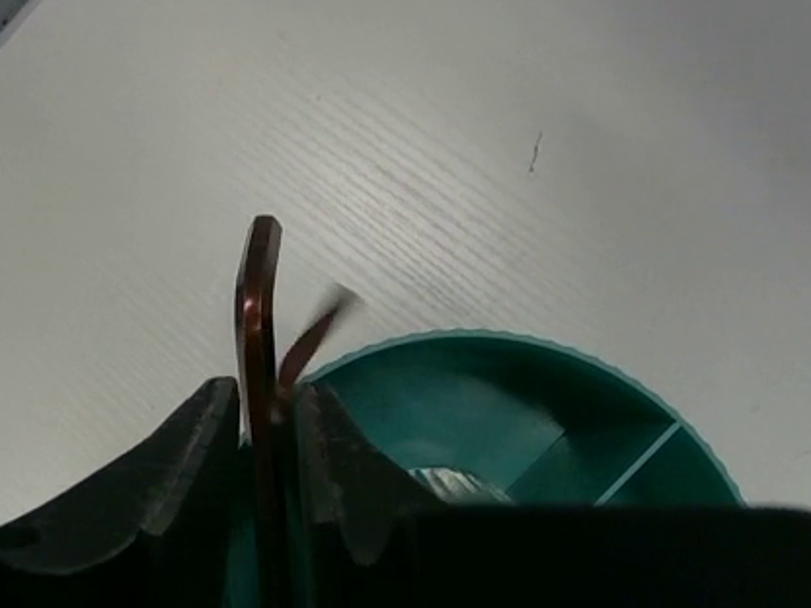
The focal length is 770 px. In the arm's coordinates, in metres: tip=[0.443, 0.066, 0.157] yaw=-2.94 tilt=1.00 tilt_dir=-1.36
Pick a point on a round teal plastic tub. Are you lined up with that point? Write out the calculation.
Round teal plastic tub: pixel (517, 369)
Spot straight below the gripper: (286, 398)
Offset right in the picture ≈ 0.067 m
Offset up in the picture ≈ 0.008 m
Picture right, in the arm's axes = (cos(yaw), sin(yaw)) = (cos(-2.94), sin(-2.94)) = (-0.980, -0.200)
Picture up, in the arm's axes = (-sin(yaw), cos(yaw)) = (0.200, -0.980)
Move = offset right × picture right + offset up × picture up = 0.067 × (-0.980, -0.200) + 0.008 × (0.200, -0.980) = (-0.064, -0.021) m
Target = tip + move = (0.443, 0.066) + (-0.064, -0.021) = (0.379, 0.045) m
Length of the move = √((-0.064)² + (-0.021)²) = 0.067 m
Lined up (within 0.02 m)? 0.067 ≥ 0.02, so no
